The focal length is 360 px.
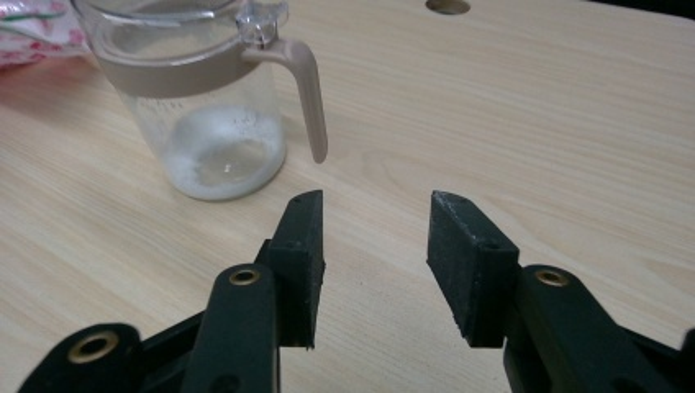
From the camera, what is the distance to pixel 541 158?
0.24 meters

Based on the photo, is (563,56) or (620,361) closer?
(620,361)

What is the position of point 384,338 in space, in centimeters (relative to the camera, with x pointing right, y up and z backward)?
(1.7, -6.6, -16.5)

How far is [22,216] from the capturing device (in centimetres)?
21.2

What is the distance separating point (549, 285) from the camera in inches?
2.58

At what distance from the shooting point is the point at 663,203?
214 millimetres

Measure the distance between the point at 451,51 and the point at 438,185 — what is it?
170 mm

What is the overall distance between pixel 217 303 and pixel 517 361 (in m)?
0.06

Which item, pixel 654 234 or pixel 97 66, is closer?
pixel 654 234

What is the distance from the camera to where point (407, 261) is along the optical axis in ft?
0.63

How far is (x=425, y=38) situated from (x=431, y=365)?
0.30 m

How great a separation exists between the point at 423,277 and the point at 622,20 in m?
0.38

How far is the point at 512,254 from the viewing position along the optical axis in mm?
71

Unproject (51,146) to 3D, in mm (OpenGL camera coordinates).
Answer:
(-210, 35, -251)

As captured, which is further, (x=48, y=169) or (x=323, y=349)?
(x=48, y=169)

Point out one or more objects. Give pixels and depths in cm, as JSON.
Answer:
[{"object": "jar", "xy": [204, 99], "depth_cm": 16.7}]

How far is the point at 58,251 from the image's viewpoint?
19.7 cm

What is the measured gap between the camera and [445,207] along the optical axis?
0.300ft
